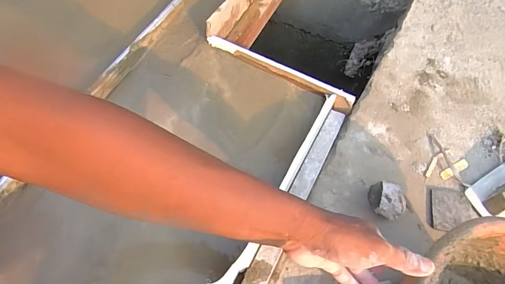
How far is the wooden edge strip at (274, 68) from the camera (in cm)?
63.5
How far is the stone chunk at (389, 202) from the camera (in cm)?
50.8
